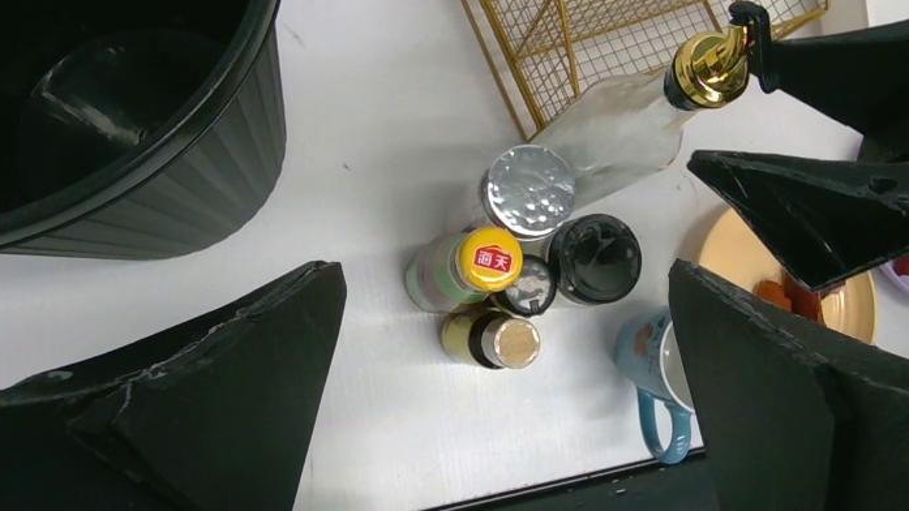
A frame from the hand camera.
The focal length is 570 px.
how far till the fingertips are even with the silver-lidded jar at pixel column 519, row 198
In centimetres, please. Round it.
14 centimetres
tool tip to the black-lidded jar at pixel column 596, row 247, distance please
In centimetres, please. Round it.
24 centimetres
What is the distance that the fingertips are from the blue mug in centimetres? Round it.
30 centimetres
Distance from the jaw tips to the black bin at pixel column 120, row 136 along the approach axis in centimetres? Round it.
23 centimetres
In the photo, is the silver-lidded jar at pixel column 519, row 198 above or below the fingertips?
above
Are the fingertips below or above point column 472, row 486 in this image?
above
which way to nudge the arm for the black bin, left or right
left
